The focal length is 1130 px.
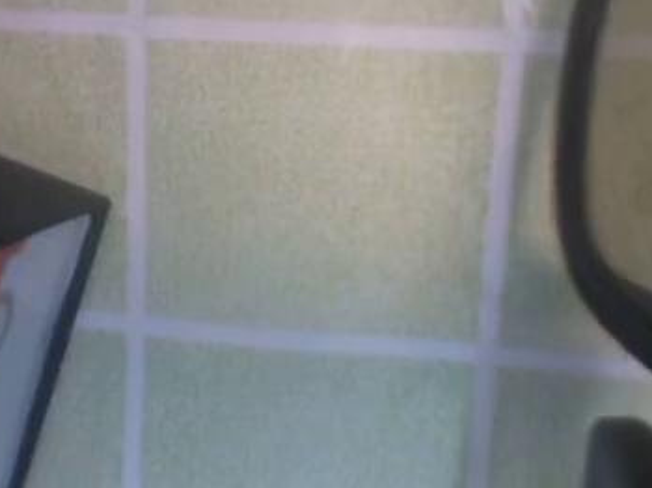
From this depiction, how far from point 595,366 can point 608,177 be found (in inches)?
1.02

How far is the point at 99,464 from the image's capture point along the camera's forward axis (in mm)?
172

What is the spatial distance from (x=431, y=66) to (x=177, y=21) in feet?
0.118

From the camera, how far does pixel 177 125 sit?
0.529 ft

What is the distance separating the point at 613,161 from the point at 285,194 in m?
0.044

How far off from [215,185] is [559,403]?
0.057 m

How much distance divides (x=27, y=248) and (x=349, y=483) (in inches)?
2.35

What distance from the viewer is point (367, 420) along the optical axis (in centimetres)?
16.3

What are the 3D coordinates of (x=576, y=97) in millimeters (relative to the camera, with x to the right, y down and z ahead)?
(33, -19, 150)

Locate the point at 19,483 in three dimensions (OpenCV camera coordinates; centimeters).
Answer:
(-4.7, 3.7, 17.0)

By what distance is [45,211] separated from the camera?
148mm

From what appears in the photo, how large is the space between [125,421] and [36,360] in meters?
0.020

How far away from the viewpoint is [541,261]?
0.508ft

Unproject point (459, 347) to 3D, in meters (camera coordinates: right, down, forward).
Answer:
(0.019, 0.015, 0.159)

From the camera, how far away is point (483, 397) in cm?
15.9

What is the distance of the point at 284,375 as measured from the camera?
16.4 cm

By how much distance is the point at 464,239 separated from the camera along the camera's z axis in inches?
6.15

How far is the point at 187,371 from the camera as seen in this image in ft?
0.547
